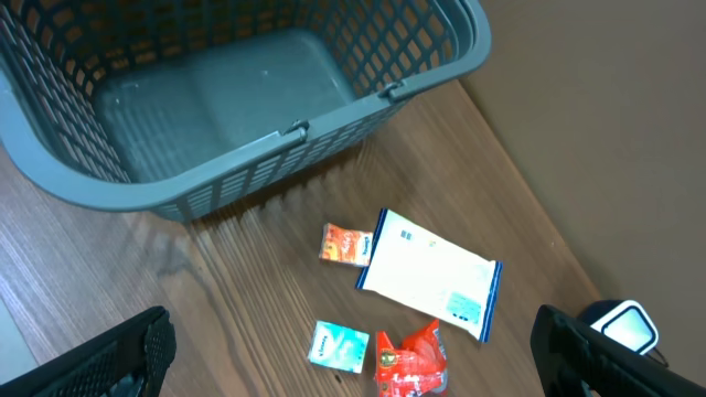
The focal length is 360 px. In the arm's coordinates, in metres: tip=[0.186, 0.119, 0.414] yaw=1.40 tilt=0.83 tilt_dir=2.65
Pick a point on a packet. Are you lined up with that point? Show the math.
Packet: at (410, 371)
Where the gripper would land if lowered straight down: (247, 318)
Offset right in the image ~ 0.215 m
Offset up in the image ~ -0.064 m
Image right, in the arm's axes = (cos(yaw), sin(yaw)) = (cos(1.40), sin(1.40)) = (0.170, 0.985)
Image up, in the arm's axes = (-sin(yaw), cos(yaw)) = (-0.985, 0.170)
Move = offset right * image right + offset up * image up = 0.215 * (0.170, 0.985) + (-0.064) * (-0.985, 0.170) = (0.100, 0.201) m
New position = tip + move = (0.186, 0.119) + (0.100, 0.201) = (0.286, 0.320) m
Distance to move = sqrt(0.100**2 + 0.201**2) = 0.225 m
Lined up (within 0.02 m)? 0.225 >= 0.02, so no
